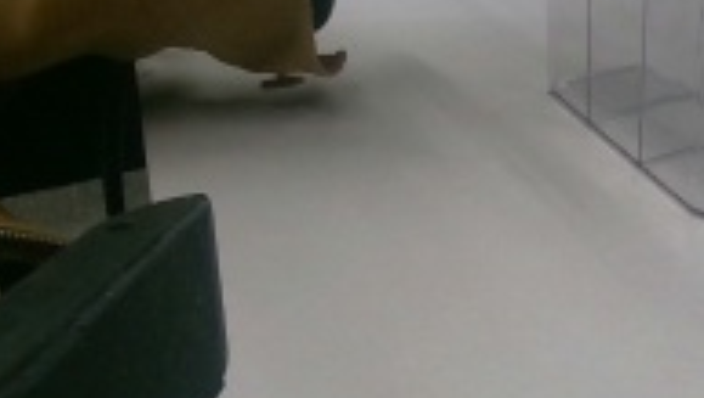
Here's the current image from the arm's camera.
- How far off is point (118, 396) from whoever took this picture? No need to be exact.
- 71 mm
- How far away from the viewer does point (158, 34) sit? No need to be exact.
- 354 mm
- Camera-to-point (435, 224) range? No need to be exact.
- 286 mm
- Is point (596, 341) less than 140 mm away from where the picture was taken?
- nope
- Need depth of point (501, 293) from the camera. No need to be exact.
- 251 mm
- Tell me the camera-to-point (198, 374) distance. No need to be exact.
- 86 mm
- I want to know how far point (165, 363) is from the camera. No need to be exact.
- 78 mm
